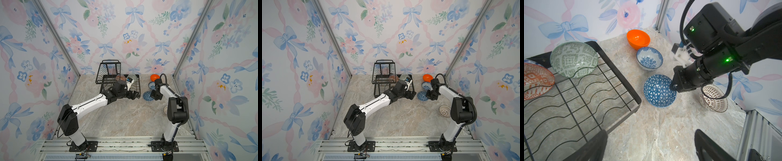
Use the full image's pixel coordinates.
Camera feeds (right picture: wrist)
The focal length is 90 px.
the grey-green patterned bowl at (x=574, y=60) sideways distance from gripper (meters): left 0.261
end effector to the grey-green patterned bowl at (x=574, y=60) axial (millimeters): 253
